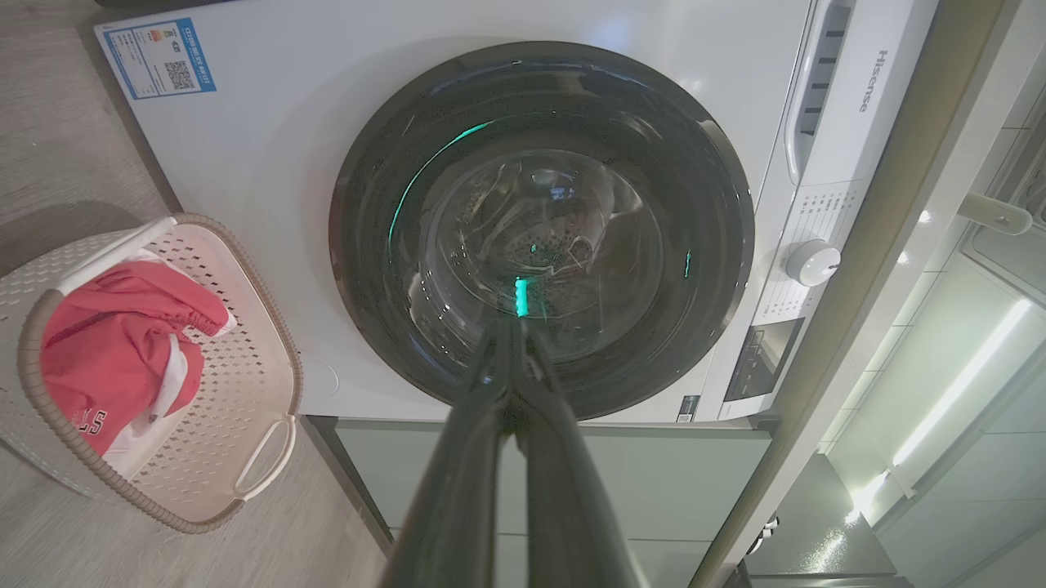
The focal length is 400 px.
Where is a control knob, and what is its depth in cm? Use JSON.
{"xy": [812, 263], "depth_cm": 46.5}
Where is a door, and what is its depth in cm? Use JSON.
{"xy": [539, 229], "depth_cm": 51.1}
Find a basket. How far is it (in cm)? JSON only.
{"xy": [261, 367], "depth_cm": 54.2}
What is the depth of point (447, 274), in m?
0.558
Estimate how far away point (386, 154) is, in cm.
41.3
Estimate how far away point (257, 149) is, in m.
0.459
